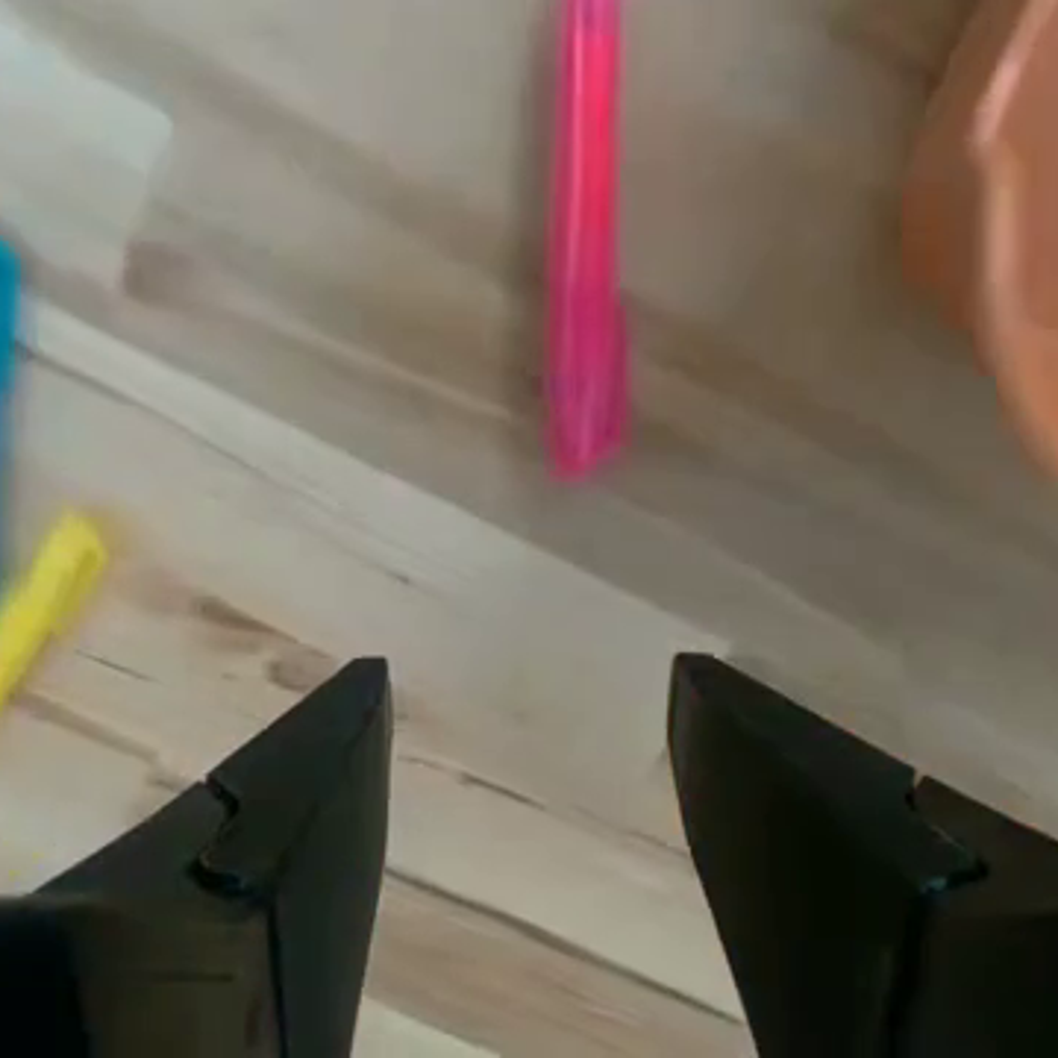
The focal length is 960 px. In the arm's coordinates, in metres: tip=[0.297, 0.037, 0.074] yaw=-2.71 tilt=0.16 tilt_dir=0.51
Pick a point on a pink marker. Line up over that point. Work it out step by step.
Pink marker: at (586, 383)
Where the gripper would land: (571, 473)
Error right in the picture: about 0.002 m
Error up in the picture: about 0.018 m
Picture right, in the arm's axes = (cos(yaw), sin(yaw)) = (cos(-2.71), sin(-2.71)) = (-0.908, -0.418)
Picture up, in the arm's axes = (-sin(yaw), cos(yaw)) = (0.418, -0.908)
Move = error right * picture right + error up * picture up = 0.002 * (-0.908, -0.418) + 0.018 * (0.418, -0.908) = (0.006, -0.017) m
Target = tip + move = (0.297, 0.037) + (0.006, -0.017) = (0.303, 0.020) m
Length of the move = sqrt(0.006^2 + (-0.017)^2) = 0.018 m
Lined up already (within 0.02 m)? 0.018 < 0.02, so yes
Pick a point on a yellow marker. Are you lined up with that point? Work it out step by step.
Yellow marker: at (36, 606)
Where the gripper would land: (571, 473)
Error right in the picture: about -0.112 m
Error up in the picture: about -0.033 m
Picture right, in the arm's axes = (cos(yaw), sin(yaw)) = (cos(-2.71), sin(-2.71)) = (-0.908, -0.418)
Picture up, in the arm's axes = (-sin(yaw), cos(yaw)) = (0.418, -0.908)
Move = error right * picture right + error up * picture up = -0.112 * (-0.908, -0.418) + (-0.033) * (0.418, -0.908) = (0.088, 0.077) m
Target = tip + move = (0.297, 0.037) + (0.088, 0.077) = (0.385, 0.114) m
Length of the move = sqrt(0.088^2 + 0.077^2) = 0.117 m
Lined up (within 0.02 m)? 0.117 >= 0.02, so no
